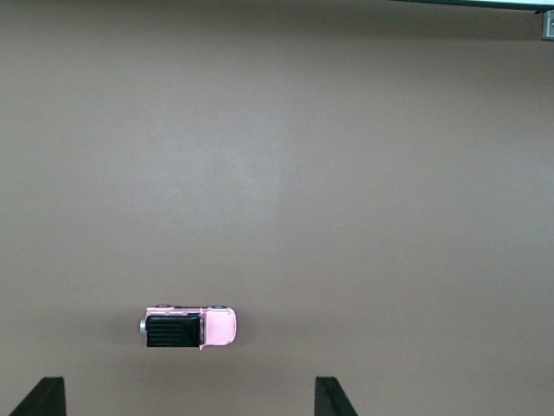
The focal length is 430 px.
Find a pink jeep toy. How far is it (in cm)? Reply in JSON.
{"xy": [172, 326], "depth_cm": 56.2}
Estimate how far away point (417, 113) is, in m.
0.622
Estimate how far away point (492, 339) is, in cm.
62.2
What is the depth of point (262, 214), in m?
0.615
